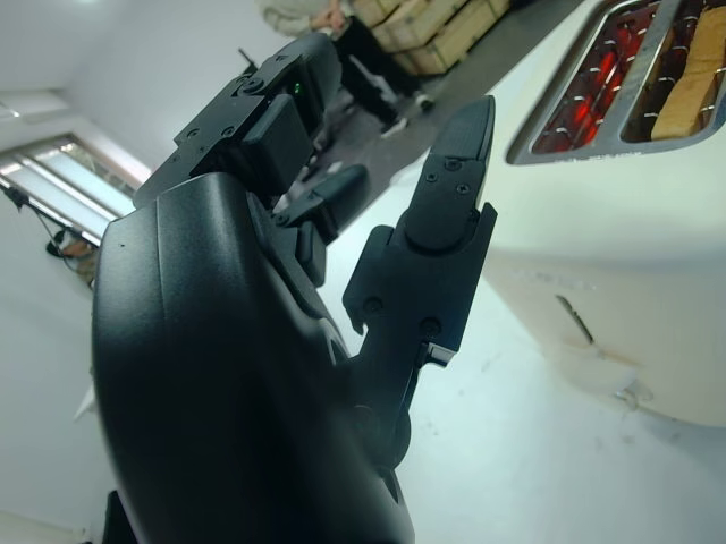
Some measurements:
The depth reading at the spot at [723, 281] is ten centimetres.
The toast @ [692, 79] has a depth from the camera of fifteen centimetres.
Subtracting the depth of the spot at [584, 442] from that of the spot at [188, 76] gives three hundred seven centimetres.
